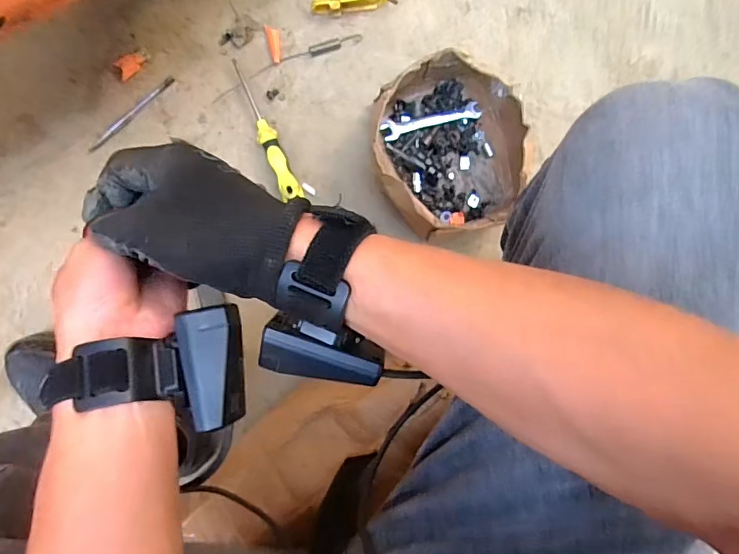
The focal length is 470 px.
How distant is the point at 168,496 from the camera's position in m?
0.249

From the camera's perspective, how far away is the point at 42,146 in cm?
61.0

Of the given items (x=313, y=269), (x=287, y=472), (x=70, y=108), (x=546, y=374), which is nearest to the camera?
(x=546, y=374)

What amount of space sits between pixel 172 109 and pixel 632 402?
0.626 meters

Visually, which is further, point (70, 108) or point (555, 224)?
point (70, 108)

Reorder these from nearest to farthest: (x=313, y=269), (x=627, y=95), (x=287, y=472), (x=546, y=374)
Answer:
(x=546, y=374)
(x=313, y=269)
(x=627, y=95)
(x=287, y=472)

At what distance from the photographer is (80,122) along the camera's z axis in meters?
0.609

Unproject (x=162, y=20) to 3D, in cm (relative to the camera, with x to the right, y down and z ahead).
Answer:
(-26.6, -33.1, 61.3)

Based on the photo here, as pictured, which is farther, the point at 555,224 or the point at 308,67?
the point at 308,67

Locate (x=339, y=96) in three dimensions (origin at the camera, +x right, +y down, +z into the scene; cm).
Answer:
(-4.0, -23.8, 62.6)

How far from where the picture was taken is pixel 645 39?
644 mm

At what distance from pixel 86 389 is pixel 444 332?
188mm

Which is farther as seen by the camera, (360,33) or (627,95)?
(360,33)

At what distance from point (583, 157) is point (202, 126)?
0.512 meters

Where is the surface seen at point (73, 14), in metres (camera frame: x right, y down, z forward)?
(-0.378, -0.335, 0.607)

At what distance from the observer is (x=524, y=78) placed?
25.22 inches

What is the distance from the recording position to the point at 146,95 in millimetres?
612

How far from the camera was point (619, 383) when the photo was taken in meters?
0.169

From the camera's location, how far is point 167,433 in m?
0.262

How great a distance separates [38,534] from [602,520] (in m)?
0.274

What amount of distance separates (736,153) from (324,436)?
39.6cm

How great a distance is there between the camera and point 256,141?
606 mm

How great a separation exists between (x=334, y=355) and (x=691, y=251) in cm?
18.5
